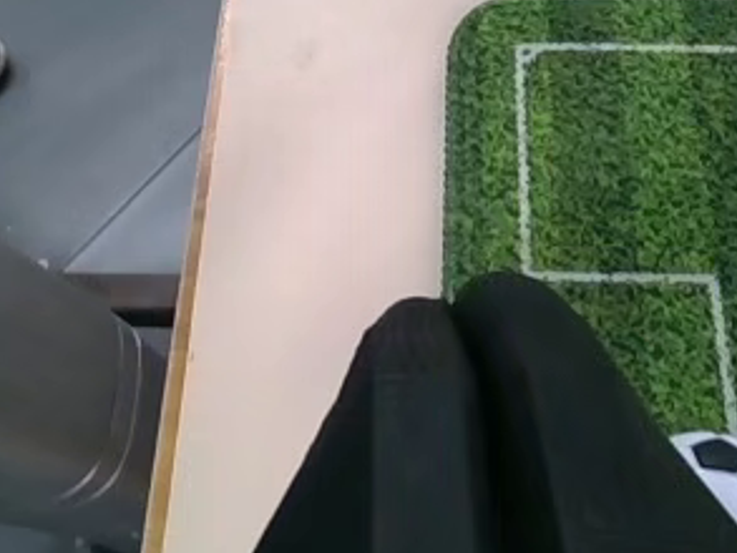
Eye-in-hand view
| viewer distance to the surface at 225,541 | 15.4 cm. |
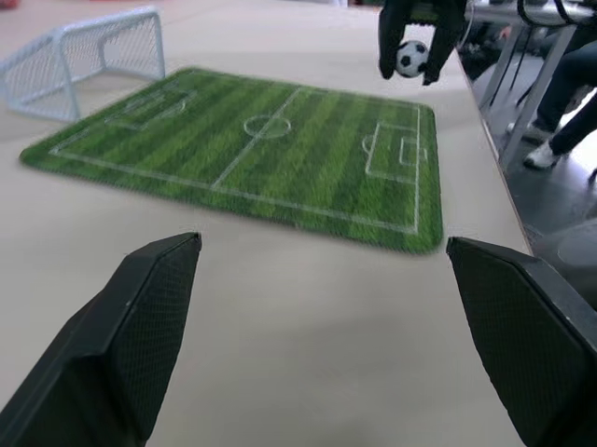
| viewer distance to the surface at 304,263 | 15.9 cm. |
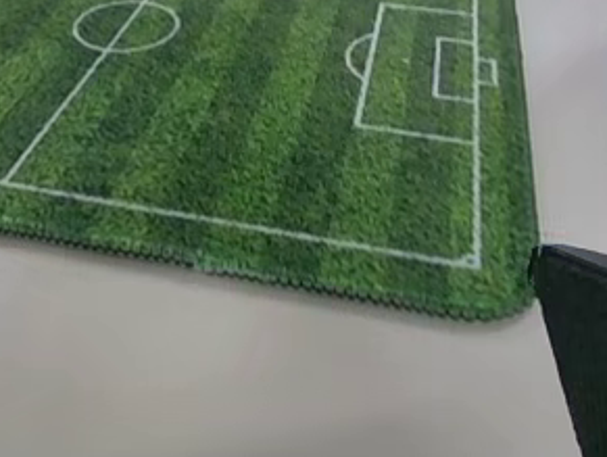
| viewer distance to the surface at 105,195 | 18.5 cm. |
